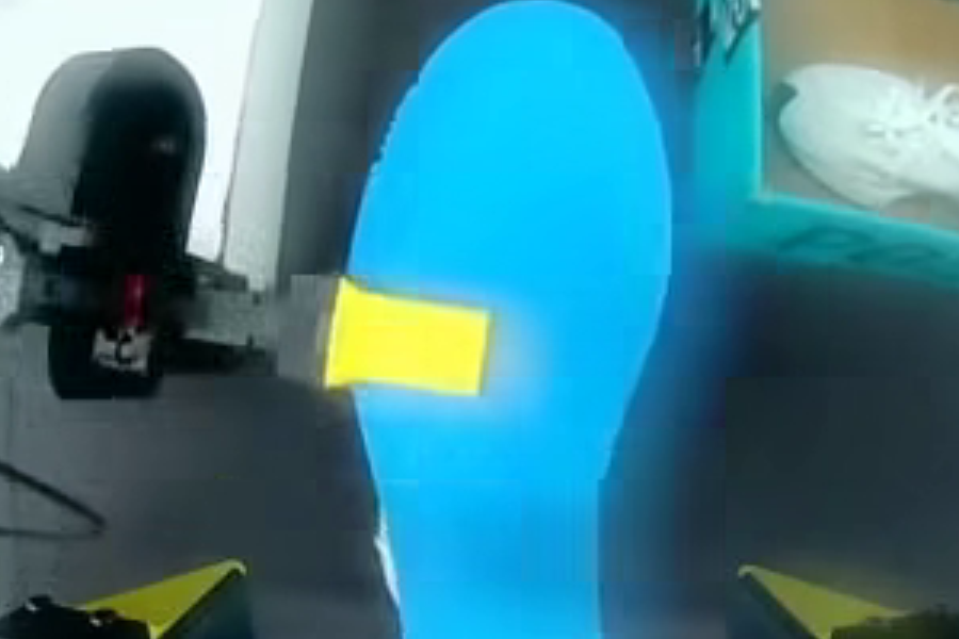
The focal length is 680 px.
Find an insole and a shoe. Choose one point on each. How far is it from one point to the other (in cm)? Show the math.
Insole: pixel (516, 196), depth ≈ 18.3 cm
Shoe: pixel (874, 135), depth ≈ 40.1 cm
Gap across the image ≈ 27.2 cm
Depth gap = 40.1 − 18.3 = 21.8 cm
Total distance = √(gap across the image² + depth gap²) = √(27.2² + 21.8²) = 34.9 cm
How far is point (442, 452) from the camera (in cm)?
17.7
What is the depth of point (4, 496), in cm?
51.8
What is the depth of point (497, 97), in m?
0.187
